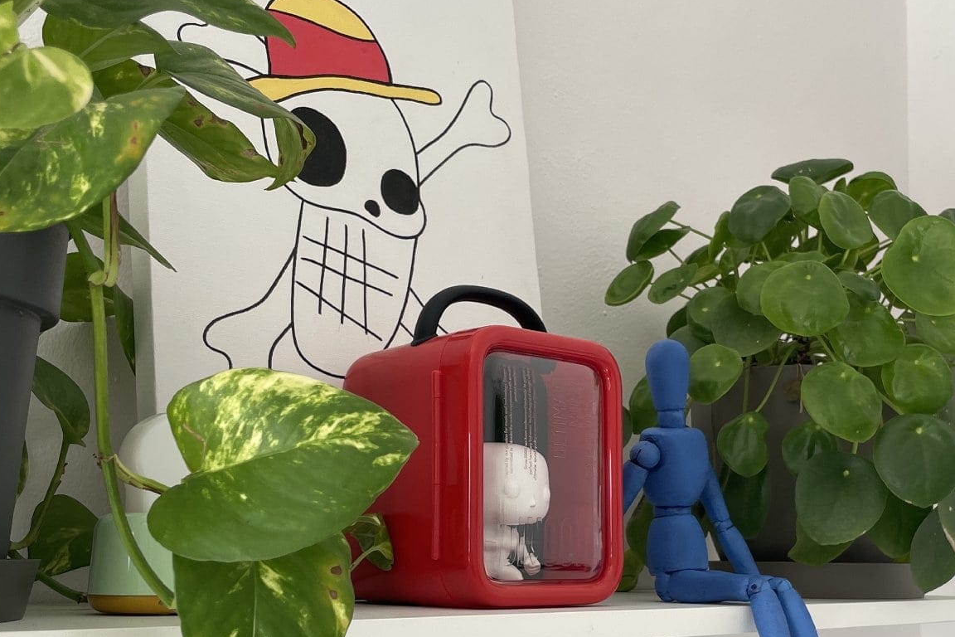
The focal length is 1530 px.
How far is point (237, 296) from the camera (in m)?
0.91
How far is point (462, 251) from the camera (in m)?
1.02
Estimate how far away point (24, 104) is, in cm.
55.4
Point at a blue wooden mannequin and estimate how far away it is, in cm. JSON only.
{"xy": [689, 561], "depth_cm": 99.4}
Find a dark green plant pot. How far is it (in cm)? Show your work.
Location: (782, 503)
Edge pixels: (734, 391), (855, 596)
Apparent size = √((855 - 734)² + (596 - 391)²) = 238 px
Real size ≈ 17.2 cm
Depth = focal length × real size / apparent size = 1530 × 17.2 / 238 = 110.6 cm
